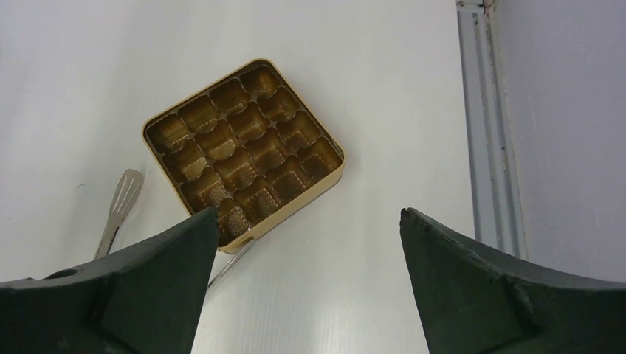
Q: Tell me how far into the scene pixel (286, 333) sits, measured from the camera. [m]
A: 0.355 metres
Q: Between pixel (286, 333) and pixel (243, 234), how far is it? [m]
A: 0.124 metres
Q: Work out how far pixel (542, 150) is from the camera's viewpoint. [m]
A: 0.417 metres
